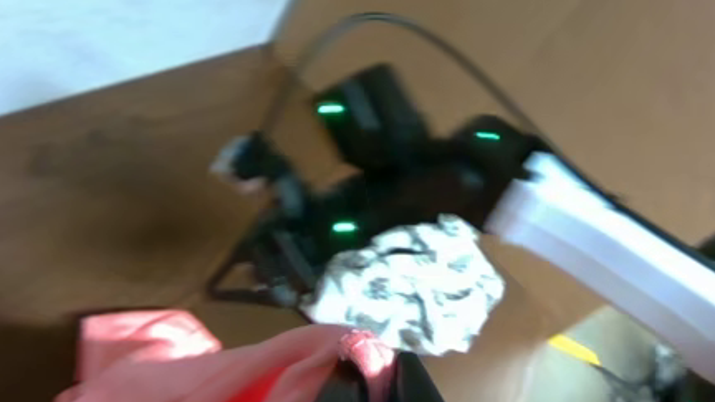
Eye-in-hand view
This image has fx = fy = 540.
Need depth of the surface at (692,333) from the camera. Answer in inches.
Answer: 13.3 inches
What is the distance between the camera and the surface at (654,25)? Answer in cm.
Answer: 75.9 centimeters
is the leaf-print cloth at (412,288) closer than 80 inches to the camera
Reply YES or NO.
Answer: YES
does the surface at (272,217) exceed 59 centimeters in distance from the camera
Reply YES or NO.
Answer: NO
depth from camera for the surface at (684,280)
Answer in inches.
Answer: 13.1 inches
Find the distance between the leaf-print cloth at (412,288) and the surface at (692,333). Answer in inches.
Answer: 18.8 inches
